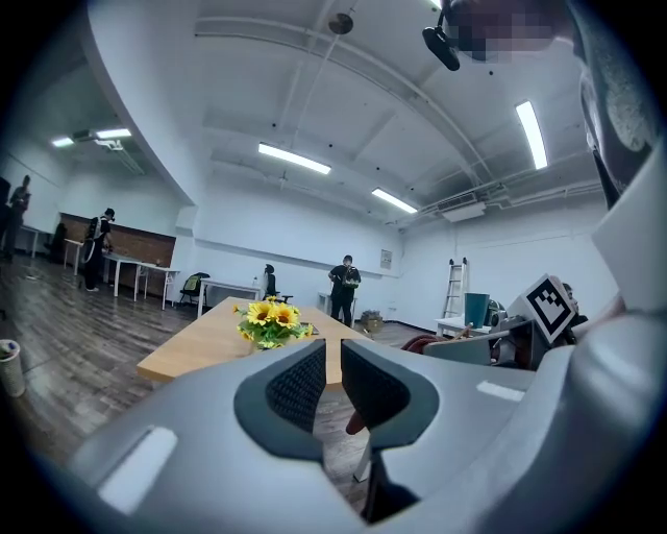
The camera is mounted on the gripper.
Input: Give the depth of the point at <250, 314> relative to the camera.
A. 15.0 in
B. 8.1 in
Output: A
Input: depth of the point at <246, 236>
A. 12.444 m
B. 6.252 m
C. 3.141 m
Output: C
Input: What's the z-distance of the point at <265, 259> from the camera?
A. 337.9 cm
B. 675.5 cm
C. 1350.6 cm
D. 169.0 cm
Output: A
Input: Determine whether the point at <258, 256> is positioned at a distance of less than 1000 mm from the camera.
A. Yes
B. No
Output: B
